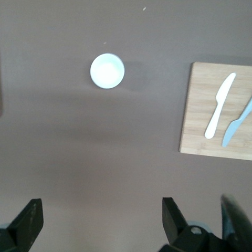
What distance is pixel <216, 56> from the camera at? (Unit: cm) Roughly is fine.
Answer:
52 cm
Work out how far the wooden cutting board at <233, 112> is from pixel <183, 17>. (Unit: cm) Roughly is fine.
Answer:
27 cm
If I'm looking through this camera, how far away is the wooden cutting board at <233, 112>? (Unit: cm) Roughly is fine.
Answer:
53 cm
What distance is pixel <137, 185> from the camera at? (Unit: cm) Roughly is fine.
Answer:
59 cm
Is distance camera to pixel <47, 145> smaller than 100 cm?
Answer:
Yes
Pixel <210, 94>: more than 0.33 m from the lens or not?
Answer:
Yes
